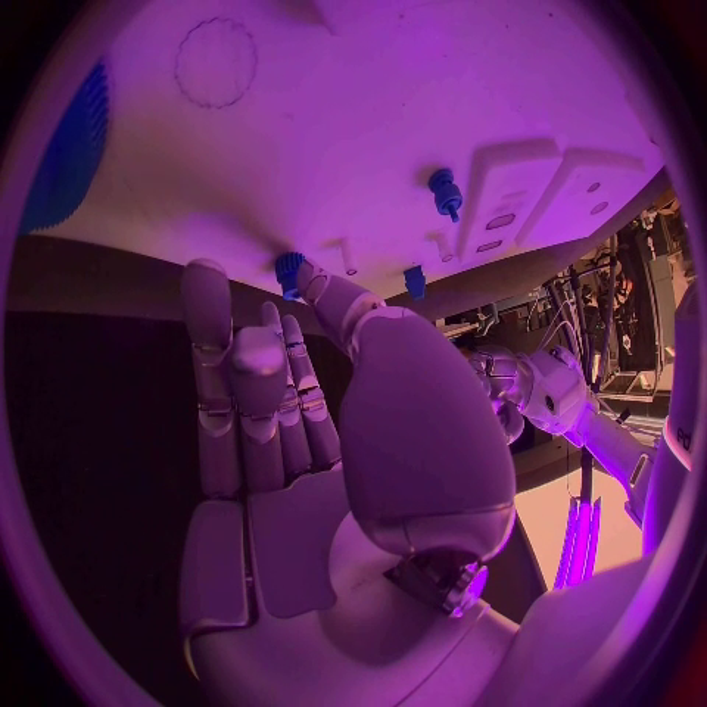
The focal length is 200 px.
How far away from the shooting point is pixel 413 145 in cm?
6.4

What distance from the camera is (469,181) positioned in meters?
0.084

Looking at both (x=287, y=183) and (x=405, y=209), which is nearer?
(x=287, y=183)

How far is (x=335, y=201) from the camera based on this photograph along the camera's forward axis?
0.088 meters

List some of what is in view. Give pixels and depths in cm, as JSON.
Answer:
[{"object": "small blue peg", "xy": [287, 268], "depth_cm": 11.6}]

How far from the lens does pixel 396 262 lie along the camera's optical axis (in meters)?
0.167

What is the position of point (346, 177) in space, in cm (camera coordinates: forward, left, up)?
(7.6, 0.1, 6.2)

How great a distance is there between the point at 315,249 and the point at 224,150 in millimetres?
79

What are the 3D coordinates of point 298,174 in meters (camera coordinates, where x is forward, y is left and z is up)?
(0.069, 0.021, 0.059)

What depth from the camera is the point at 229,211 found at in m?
0.073

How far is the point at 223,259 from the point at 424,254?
0.517ft

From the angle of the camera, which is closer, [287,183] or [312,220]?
[287,183]

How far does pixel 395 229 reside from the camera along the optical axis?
120 mm

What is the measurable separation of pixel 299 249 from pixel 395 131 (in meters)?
0.080

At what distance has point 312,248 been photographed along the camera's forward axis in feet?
0.396

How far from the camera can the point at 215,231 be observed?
81mm

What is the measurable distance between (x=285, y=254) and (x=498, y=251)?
0.665ft

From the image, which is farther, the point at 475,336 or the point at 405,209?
the point at 475,336
